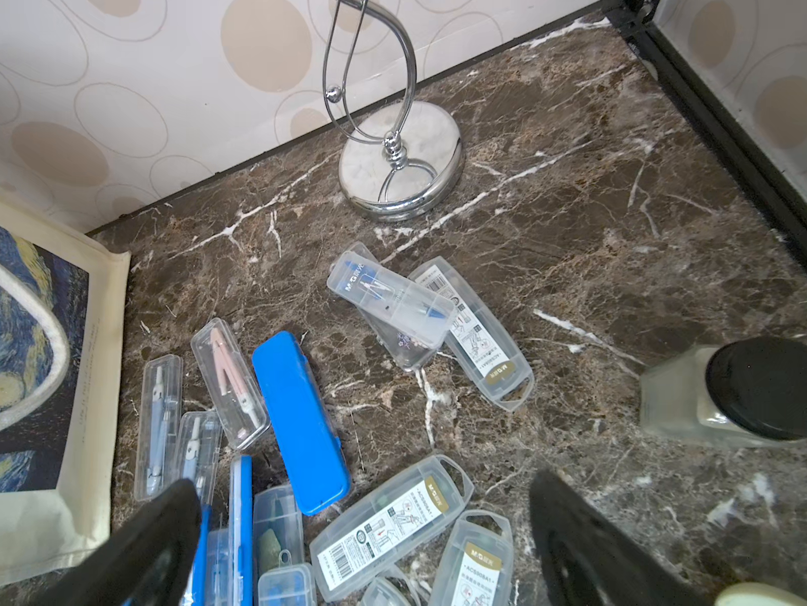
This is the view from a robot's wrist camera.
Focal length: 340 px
[request] Shifting the gripper to the camera's right: is that moving closer to the jar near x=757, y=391? Format: JSON
[reply] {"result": "yes"}
[request] To move the jar farther from the frame's centre, would a left or right pan of the camera help? Format: JSON
[reply] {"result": "left"}
